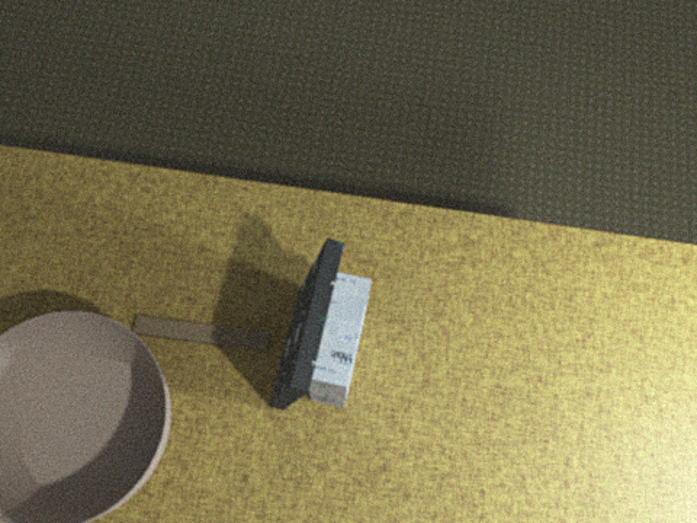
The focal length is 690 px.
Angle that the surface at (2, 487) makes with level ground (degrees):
74 degrees
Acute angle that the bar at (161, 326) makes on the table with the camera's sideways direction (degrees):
7 degrees
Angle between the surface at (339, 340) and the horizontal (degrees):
0 degrees
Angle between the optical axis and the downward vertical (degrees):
20 degrees
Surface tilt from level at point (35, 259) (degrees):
0 degrees
